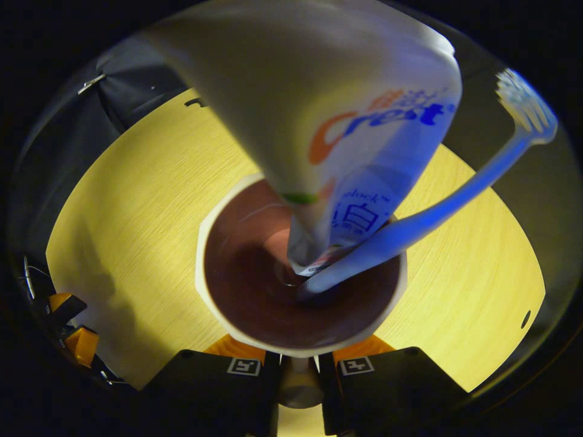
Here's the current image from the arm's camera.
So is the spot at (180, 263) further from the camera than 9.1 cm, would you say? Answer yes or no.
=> Yes.
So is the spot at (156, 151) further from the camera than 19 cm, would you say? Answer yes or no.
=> Yes.
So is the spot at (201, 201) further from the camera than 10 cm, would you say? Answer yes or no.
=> Yes.
